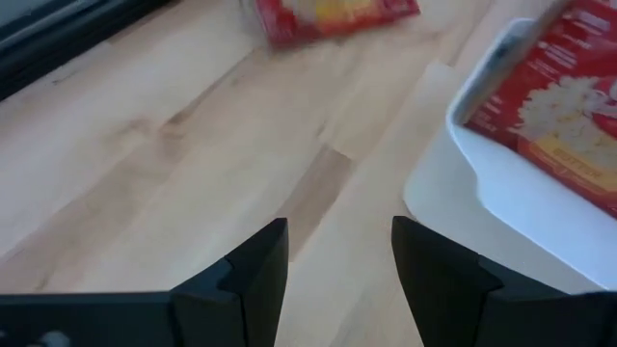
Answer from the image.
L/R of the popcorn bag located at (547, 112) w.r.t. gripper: right
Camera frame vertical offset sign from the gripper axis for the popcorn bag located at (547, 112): up
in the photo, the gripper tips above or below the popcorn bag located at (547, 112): below
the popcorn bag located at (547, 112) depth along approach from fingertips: 14 centimetres
